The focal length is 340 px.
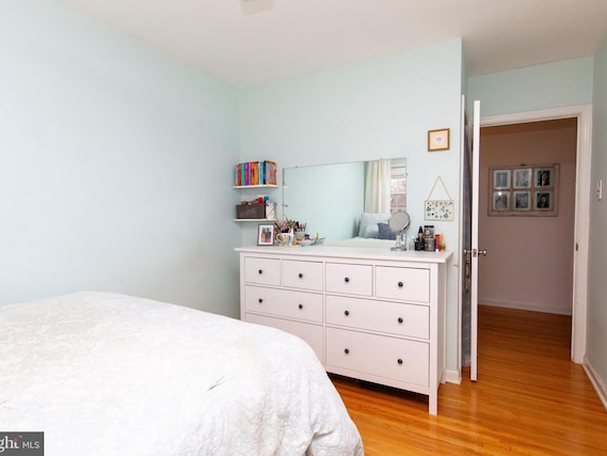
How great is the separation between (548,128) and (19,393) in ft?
16.6

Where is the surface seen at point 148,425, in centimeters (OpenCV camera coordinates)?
(-31, 40, 70)

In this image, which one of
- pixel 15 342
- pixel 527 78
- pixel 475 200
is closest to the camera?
pixel 15 342

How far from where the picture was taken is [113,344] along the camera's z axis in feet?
3.45

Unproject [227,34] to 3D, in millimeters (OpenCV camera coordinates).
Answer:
(-505, -1293, 2288)

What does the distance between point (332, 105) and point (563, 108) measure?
5.98 ft

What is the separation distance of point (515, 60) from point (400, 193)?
1.40 metres

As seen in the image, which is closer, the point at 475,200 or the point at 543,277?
the point at 475,200

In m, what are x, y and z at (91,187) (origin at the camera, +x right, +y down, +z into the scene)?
(-1.28, -0.24, 2.09)

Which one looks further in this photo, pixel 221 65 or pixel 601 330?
pixel 221 65

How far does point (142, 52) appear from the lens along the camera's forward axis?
7.81 ft

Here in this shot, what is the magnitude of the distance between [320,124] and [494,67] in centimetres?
150

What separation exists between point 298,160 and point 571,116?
2.22m

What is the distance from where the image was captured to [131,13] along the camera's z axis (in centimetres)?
204

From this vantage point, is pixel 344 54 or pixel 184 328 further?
pixel 344 54

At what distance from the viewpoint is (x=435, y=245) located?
92.6 inches

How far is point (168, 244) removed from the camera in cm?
257

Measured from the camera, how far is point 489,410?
6.68 feet

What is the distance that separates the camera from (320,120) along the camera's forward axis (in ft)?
9.35

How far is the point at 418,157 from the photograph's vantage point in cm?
247

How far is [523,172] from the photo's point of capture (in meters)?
4.18

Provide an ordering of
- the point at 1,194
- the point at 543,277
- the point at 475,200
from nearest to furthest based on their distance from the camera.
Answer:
the point at 1,194 → the point at 475,200 → the point at 543,277

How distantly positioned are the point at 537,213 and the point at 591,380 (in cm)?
231
